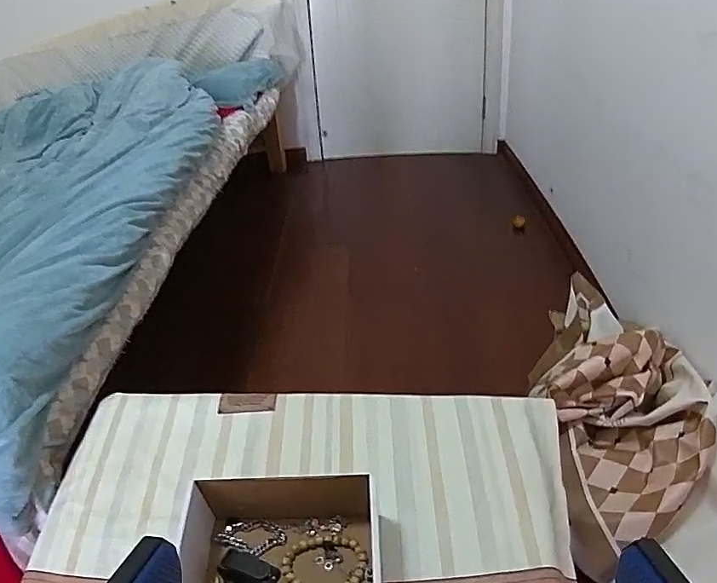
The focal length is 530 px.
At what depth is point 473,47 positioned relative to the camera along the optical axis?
2.212m

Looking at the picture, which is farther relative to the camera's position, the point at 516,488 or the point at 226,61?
the point at 226,61

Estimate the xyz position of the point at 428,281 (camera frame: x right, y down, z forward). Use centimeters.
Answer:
(21.5, -3.2, 161.6)

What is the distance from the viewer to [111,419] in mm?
629

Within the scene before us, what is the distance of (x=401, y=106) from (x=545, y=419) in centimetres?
209.9

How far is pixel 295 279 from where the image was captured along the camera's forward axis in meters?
1.683

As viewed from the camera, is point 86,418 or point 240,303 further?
point 240,303

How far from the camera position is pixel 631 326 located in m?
1.168

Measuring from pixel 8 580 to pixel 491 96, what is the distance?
251.7 cm

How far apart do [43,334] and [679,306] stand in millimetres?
1152

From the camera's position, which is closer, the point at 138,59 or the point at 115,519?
the point at 115,519

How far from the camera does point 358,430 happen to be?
58.4cm

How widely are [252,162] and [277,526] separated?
2.283 meters

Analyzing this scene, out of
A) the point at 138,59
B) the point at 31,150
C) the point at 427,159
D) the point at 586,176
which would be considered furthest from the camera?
the point at 427,159

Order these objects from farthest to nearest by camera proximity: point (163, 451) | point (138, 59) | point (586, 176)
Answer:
point (138, 59) > point (586, 176) > point (163, 451)

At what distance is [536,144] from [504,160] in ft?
1.575

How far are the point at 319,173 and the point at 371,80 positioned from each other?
0.506 metres

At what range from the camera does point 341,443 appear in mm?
570

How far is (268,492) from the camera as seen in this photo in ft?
1.526

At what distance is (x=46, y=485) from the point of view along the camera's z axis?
0.582 meters

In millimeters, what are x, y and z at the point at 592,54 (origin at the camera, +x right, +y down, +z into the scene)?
(647, -720, 1310)

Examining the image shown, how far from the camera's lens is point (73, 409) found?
69.4cm

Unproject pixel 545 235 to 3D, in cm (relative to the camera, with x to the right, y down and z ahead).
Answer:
(67.0, -21.9, 182.5)
